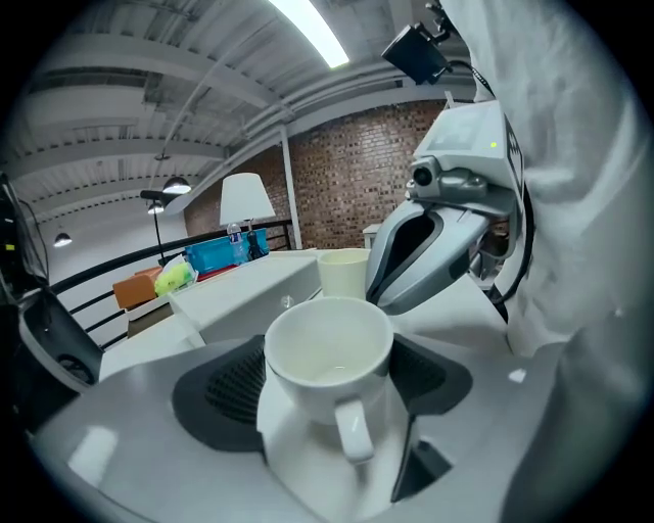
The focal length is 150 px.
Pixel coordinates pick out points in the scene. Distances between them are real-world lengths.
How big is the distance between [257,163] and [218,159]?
1.109 m

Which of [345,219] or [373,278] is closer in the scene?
[373,278]

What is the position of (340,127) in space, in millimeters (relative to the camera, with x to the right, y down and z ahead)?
(194, -1903, 1794)

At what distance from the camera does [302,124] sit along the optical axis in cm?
196.2

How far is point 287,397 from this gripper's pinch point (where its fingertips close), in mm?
86

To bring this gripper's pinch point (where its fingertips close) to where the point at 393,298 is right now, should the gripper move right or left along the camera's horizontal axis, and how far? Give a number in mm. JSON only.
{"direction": "right", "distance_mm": 36}

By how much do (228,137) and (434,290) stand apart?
400.8cm

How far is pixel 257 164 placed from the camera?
100.63 inches

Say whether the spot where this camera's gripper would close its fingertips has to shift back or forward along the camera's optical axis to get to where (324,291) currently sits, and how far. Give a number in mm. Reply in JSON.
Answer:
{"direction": "forward", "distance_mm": 110}

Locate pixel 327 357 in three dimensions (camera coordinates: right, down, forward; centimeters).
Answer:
(0.0, 7.2, 10.4)

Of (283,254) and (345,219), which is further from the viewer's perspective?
(345,219)

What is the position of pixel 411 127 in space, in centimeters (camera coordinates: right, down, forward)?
(107.6, -171.0, 146.2)

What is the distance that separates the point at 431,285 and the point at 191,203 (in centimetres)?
623.9

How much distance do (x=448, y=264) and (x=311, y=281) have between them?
23.9cm

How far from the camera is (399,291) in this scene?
96mm

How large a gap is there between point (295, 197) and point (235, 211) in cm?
214.5

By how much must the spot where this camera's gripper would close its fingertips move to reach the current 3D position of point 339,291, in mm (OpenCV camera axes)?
(9, -12, 91)

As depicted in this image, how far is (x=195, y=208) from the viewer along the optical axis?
3899 millimetres

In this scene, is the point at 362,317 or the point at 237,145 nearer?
the point at 362,317

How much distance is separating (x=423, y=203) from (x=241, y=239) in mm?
714

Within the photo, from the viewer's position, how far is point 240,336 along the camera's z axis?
15.7 centimetres

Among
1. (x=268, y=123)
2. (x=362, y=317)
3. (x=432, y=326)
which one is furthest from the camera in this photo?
(x=268, y=123)

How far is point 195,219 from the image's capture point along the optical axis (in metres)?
4.036

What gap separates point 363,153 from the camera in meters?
1.819

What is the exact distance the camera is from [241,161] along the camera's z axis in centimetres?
266.9

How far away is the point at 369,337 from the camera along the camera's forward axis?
0.094m

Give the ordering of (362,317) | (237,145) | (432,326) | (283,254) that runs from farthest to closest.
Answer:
(237,145), (283,254), (432,326), (362,317)
